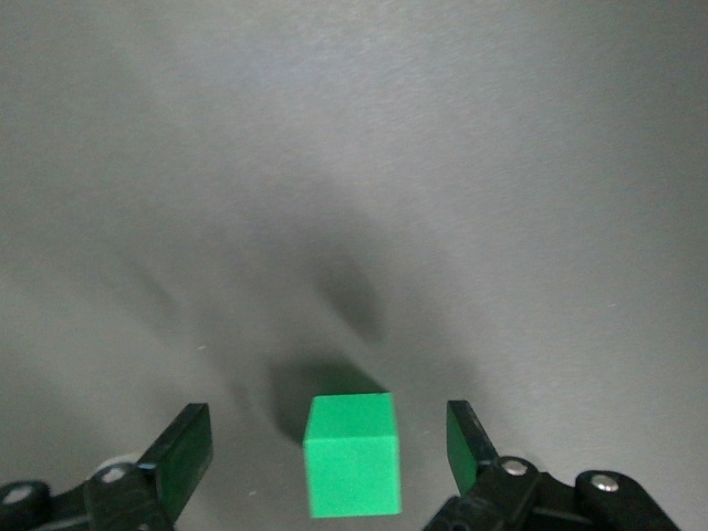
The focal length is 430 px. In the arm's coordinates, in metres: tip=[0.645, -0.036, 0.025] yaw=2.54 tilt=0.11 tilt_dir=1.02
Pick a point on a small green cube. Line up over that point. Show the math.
Small green cube: at (352, 455)
Spot straight below the gripper: (330, 432)
Error right in the picture: about 0.008 m
Error up in the picture: about -0.004 m
Picture right, in the arm's axes = (cos(yaw), sin(yaw)) = (cos(2.54), sin(2.54)) = (-0.824, 0.566)
Picture up, in the arm's axes = (-sin(yaw), cos(yaw)) = (-0.566, -0.824)
Move = error right * picture right + error up * picture up = 0.008 * (-0.824, 0.566) + (-0.004) * (-0.566, -0.824) = (-0.004, 0.008) m
Goal = tip + move = (0.645, -0.036) + (-0.004, 0.008) = (0.641, -0.028) m
Length of the move = sqrt((-0.004)^2 + 0.008^2) = 0.009 m
Lined up before the move (within 0.02 m)? 0.009 < 0.02, so yes
